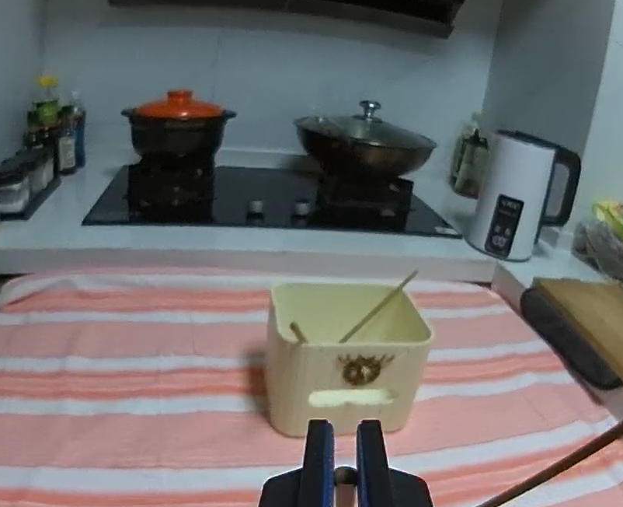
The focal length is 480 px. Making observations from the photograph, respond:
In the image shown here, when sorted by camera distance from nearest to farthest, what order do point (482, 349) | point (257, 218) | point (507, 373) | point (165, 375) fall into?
point (165, 375)
point (507, 373)
point (482, 349)
point (257, 218)

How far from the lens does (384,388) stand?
1.566 feet

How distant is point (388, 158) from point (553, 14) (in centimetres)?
61.7

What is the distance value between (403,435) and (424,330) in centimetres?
12.3

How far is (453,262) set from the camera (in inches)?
34.00

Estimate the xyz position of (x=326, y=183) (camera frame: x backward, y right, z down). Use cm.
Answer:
(-110.8, 3.4, -16.4)

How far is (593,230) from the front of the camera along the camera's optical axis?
92.4 cm

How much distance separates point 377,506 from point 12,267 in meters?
0.817

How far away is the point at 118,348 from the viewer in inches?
22.94

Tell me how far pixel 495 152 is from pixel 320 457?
866 millimetres

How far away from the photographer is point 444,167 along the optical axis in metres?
1.420

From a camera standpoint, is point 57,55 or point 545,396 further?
point 57,55

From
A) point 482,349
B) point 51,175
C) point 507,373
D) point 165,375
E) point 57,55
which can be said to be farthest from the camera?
point 57,55

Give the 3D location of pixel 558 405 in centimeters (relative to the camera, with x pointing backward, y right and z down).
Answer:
(-56.4, 33.5, 19.9)

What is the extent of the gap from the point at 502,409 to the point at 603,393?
16.8cm

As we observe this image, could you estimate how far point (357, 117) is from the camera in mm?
1053

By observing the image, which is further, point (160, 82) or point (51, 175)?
point (160, 82)

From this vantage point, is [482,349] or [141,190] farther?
[141,190]

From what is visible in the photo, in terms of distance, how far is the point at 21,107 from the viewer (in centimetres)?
96.7

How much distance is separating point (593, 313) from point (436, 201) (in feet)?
1.885

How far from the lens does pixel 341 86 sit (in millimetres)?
1276

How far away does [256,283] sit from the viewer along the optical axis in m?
0.758

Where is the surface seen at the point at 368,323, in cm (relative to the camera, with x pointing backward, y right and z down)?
(-56.8, 6.8, 8.4)
